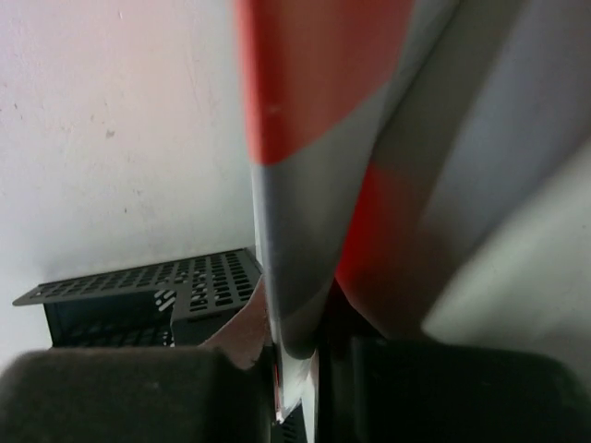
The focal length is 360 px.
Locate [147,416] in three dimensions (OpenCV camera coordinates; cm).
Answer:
(-1.3, 1.6, 3.0)

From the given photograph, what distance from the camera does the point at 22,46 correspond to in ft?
1.01

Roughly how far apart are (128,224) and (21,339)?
27.2 cm

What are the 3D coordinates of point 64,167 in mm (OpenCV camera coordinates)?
(-252, -60, 384)

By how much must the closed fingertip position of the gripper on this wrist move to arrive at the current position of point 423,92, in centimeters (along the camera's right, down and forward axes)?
(3.2, -5.6, -5.9)

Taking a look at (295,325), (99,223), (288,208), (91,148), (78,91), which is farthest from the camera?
(99,223)

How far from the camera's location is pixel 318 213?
0.07m

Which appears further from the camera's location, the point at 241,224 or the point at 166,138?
the point at 241,224

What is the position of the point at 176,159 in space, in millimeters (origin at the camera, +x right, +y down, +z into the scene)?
(-139, -73, 410)

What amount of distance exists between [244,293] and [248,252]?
15.2 centimetres

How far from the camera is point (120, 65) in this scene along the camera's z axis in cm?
33.5

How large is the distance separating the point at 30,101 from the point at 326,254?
38.1 centimetres

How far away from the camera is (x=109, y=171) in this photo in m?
0.40

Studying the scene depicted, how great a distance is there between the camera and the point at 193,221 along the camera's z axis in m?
0.47

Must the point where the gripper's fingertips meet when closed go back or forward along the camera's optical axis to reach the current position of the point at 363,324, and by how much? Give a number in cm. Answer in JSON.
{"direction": "back", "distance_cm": 5.8}

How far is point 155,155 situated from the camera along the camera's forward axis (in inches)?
15.82

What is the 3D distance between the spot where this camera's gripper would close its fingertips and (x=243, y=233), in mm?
365

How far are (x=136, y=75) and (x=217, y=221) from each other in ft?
0.66

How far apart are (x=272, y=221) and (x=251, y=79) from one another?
26 millimetres

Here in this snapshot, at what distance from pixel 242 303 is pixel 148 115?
222 mm

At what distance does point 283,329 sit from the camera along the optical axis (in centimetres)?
8.5

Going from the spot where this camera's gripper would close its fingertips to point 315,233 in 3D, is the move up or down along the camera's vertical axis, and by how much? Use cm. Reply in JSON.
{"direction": "up", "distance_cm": 2.1}

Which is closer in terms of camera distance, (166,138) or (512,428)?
(512,428)

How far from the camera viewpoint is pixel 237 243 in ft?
1.68

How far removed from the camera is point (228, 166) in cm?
43.3

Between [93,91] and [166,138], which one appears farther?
[166,138]

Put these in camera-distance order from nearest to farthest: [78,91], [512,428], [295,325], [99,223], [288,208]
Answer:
[512,428] → [288,208] → [295,325] → [78,91] → [99,223]
